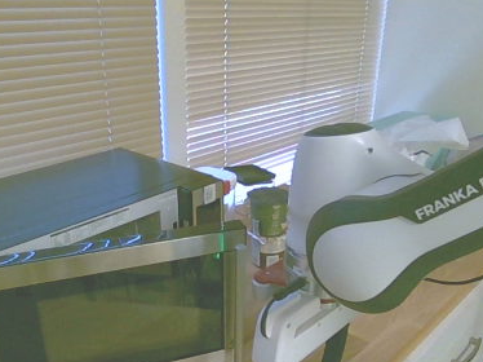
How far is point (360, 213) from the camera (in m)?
0.400
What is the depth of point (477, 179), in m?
0.346
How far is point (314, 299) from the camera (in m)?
0.556
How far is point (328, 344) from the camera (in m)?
0.660
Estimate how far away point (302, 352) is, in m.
0.568
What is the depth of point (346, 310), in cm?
61.8
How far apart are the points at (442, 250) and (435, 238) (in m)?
0.009
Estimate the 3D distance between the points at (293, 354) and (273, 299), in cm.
7.5
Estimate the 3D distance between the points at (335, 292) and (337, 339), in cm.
24.5
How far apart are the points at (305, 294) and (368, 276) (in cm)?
16.1
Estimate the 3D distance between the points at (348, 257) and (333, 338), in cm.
27.8
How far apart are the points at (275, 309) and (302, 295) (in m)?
0.045
